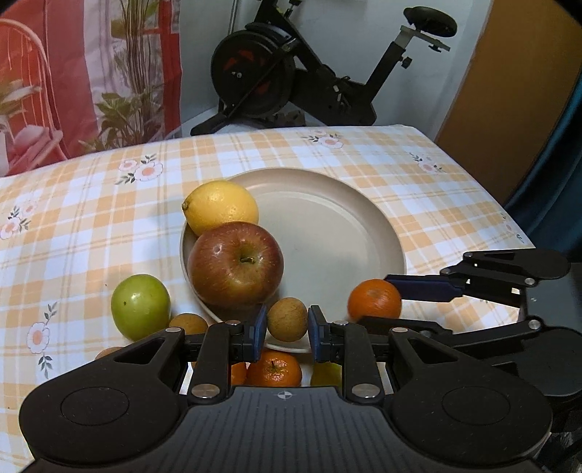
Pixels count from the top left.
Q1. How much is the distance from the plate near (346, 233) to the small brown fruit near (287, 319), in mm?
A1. The distance is about 145mm.

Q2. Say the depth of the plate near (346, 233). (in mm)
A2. Its depth is about 269mm.

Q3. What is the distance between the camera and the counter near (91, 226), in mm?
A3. 235mm from the camera.

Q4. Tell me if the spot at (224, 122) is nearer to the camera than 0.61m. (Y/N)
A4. N.

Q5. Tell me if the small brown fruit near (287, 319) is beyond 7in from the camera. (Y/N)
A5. N.

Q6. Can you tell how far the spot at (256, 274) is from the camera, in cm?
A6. Roughly 16.8cm from the viewpoint.

